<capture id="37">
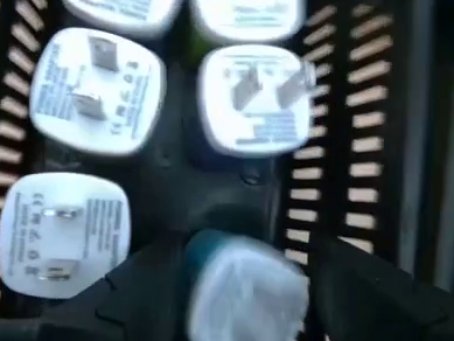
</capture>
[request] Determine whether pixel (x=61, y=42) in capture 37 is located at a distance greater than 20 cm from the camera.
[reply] nope
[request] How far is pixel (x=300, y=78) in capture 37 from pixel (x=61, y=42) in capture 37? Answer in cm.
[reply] 6.2 cm
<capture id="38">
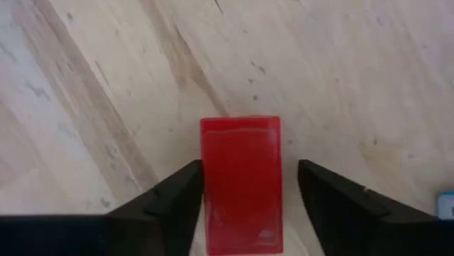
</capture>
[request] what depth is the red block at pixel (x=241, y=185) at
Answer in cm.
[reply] 10.0 cm
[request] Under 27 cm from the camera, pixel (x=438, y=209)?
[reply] yep
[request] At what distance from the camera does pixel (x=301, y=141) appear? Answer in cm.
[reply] 11.4 cm
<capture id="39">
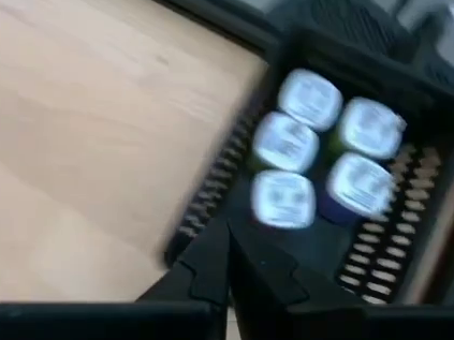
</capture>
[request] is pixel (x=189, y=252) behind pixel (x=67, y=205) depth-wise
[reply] nope
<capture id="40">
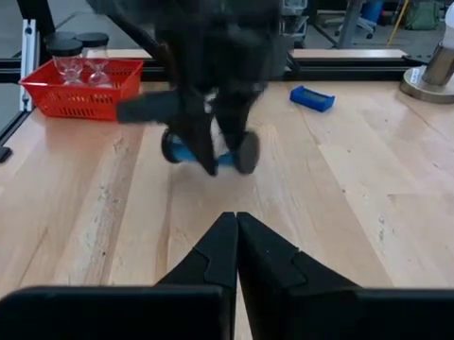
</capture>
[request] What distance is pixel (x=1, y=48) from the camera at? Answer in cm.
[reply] 284.5 cm
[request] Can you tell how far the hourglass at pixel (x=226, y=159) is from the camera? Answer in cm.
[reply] 34.8 cm
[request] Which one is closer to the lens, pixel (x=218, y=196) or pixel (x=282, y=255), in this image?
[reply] pixel (x=282, y=255)
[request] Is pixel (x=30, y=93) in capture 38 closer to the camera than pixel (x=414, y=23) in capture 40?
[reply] yep
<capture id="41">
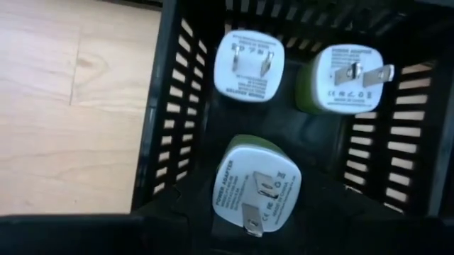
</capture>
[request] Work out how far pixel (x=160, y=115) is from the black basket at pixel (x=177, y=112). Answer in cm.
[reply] 1.7 cm
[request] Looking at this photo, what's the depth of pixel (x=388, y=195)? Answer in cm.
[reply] 10.6 cm
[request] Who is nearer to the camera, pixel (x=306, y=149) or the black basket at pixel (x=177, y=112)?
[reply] the black basket at pixel (x=177, y=112)
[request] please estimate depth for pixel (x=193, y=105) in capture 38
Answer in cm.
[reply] 11.5 cm
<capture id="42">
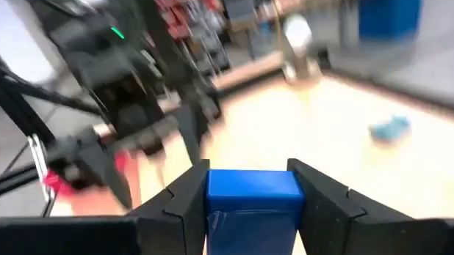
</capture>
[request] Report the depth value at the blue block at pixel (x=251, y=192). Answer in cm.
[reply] 8.4 cm
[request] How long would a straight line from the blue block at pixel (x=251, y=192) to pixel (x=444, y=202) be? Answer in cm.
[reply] 33.6 cm
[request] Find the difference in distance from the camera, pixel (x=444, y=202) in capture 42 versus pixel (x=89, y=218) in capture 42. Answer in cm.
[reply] 25.4 cm
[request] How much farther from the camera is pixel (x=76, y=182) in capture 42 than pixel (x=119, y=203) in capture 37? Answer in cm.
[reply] 15.3 cm
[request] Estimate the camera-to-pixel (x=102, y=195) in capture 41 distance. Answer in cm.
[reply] 14.1 cm
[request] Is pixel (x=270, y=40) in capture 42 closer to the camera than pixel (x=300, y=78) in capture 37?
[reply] nope
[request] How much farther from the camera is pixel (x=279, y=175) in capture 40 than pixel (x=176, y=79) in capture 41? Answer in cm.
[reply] 26.6 cm
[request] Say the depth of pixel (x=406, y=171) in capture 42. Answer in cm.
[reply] 33.8 cm
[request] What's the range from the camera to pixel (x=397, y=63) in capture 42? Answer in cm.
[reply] 228.7 cm
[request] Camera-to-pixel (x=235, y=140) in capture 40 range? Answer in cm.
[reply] 32.9 cm
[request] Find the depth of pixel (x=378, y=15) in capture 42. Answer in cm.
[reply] 265.0 cm
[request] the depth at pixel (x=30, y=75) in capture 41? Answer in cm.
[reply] 14.0 cm
